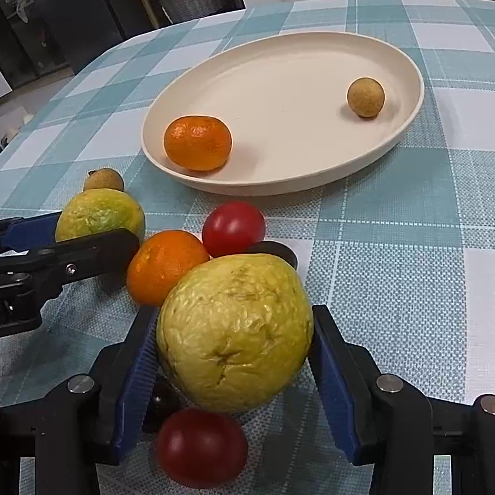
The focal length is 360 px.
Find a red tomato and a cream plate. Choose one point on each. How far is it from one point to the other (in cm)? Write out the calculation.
Red tomato: at (233, 227), depth ~ 18.8 cm
Cream plate: at (401, 60), depth ~ 25.7 cm
Gap across the image ~ 19.9 cm
Depth gap = 25.7 - 18.8 = 6.9 cm
Distance = sqrt(gap across the image**2 + depth gap**2) = sqrt(19.9**2 + 6.9**2) = 21.1 cm
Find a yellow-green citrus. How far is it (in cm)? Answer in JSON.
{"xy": [99, 215], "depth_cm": 20.0}
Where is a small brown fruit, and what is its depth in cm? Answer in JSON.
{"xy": [366, 97], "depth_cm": 23.9}
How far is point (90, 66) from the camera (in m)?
0.631
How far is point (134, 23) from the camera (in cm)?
227.7
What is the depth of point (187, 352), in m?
0.087
